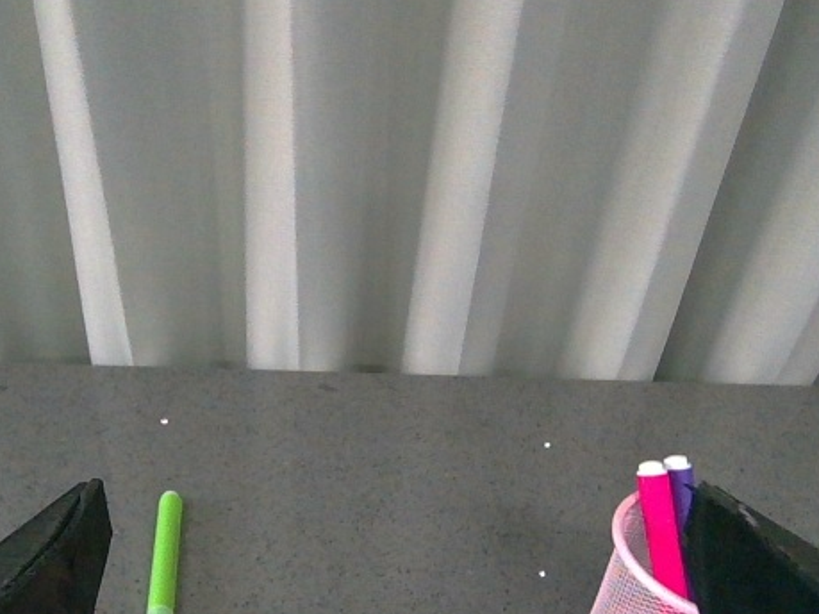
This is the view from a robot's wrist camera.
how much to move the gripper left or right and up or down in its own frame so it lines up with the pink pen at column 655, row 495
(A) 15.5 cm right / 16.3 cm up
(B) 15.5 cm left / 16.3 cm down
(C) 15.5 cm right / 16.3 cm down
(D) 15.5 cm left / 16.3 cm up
C
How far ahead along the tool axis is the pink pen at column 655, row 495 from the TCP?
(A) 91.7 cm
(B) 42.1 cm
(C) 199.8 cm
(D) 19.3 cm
D
